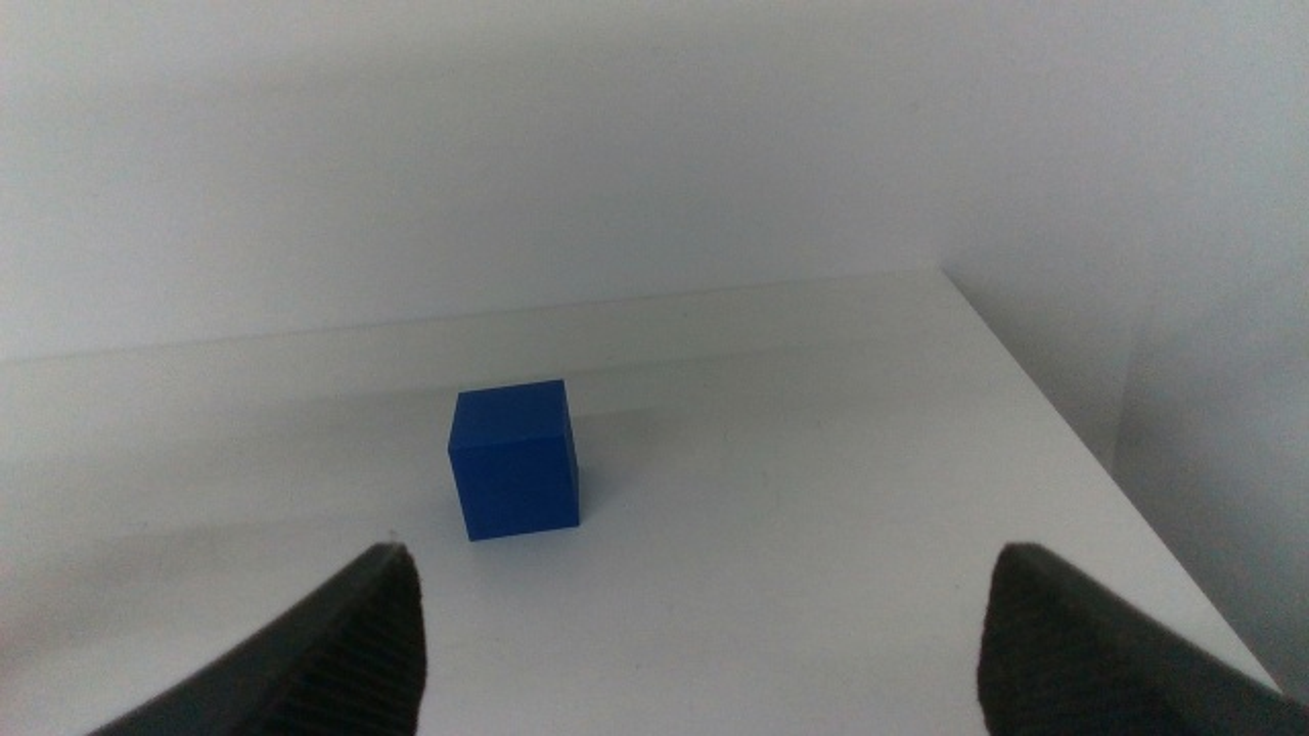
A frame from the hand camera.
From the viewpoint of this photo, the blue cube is 40 centimeters away.
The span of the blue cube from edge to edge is 5 centimeters.
